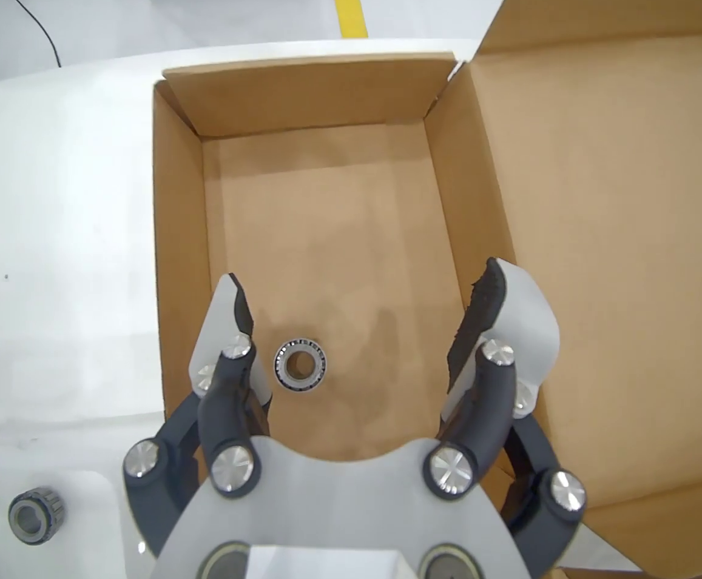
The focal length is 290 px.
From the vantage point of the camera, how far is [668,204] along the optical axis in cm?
16.3

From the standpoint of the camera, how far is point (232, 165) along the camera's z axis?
0.769 feet

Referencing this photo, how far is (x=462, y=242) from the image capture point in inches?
8.78

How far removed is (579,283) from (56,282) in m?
0.375

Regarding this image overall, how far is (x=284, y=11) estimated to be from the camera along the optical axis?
92.3 centimetres

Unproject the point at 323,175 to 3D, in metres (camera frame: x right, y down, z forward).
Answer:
(-0.024, -0.096, 0.238)

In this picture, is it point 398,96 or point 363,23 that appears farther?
point 363,23

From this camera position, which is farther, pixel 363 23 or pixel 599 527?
pixel 363 23

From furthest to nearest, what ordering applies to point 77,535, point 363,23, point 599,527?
point 363,23 → point 77,535 → point 599,527

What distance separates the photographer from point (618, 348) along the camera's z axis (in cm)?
16.3

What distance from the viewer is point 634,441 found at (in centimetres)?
15.7

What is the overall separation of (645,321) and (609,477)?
3.69 inches

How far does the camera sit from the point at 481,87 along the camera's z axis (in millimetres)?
185

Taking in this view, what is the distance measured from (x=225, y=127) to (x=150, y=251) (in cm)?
11.6

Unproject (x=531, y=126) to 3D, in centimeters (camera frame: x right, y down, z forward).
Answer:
(12.0, -10.9, 17.9)

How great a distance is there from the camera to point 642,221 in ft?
0.541

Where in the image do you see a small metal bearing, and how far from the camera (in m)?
(301,365), 0.220 m

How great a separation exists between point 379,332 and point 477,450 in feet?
0.538
